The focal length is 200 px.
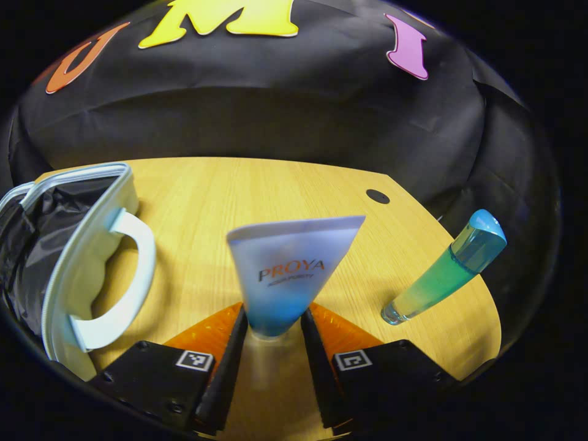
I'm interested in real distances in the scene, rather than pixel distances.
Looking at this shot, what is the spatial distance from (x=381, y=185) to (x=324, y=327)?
412 millimetres

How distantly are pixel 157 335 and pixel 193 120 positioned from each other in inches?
16.07

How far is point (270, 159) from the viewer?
1.387 ft

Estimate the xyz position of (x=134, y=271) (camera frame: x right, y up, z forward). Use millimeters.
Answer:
(-158, -57, 142)

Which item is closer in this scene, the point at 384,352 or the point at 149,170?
the point at 384,352

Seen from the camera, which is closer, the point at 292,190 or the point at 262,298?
the point at 262,298

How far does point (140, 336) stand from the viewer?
0.309ft

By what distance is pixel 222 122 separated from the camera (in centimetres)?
33.3

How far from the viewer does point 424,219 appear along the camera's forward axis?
0.35 m

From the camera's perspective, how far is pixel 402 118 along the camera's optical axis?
374 millimetres

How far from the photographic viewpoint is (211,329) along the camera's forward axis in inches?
3.59

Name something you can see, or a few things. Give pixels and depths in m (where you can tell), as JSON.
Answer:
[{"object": "teal bottle", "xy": [448, 269]}, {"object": "suitcase", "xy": [71, 256]}, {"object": "cream tube", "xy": [292, 269], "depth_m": 0.074}]

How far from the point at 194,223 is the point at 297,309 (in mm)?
177

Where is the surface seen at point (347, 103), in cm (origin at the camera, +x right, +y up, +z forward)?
(12.2, 28.8, 34.6)

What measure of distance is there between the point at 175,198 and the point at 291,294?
0.25 metres

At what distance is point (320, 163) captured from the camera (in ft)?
1.49

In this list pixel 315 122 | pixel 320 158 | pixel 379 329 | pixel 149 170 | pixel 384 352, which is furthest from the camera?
pixel 320 158

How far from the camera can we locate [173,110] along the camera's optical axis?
280 millimetres
